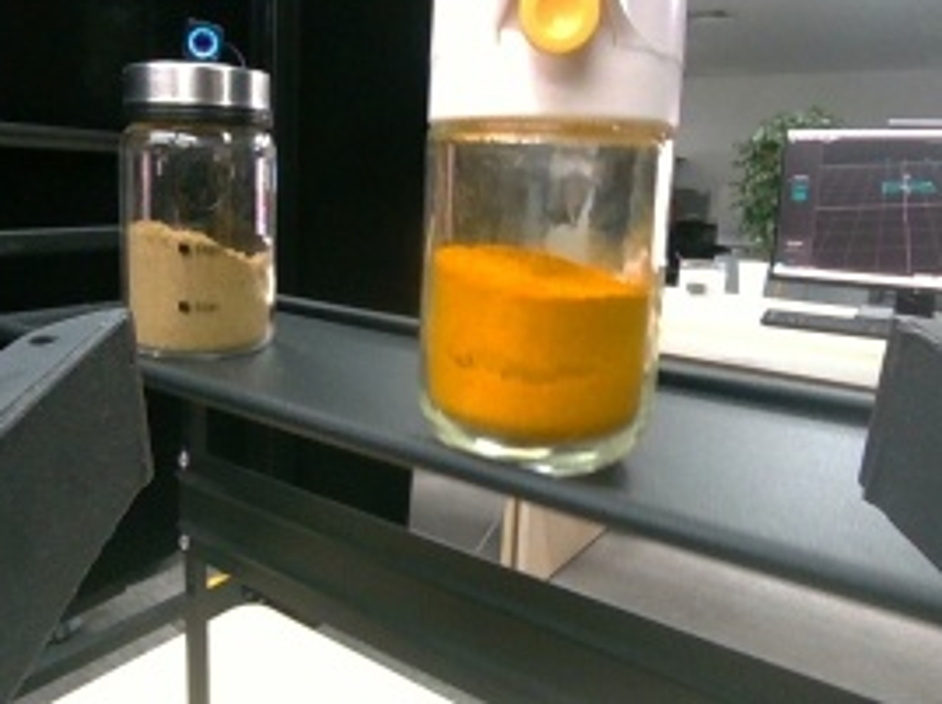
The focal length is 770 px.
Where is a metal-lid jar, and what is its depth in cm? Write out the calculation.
Position in the image: (197, 211)
Opposite edges: (120, 208), (274, 208)
Size in the image = 274 − 120 = 154 px
Physical size ≈ 5.2 cm
Depth = focal length × physical size ÷ size in the image = 770 × 5.2 ÷ 154 = 26.0 cm
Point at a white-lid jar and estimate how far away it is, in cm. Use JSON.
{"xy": [541, 194], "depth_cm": 15.5}
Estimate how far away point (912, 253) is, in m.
1.638
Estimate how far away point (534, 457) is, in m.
0.159
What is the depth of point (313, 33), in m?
1.337
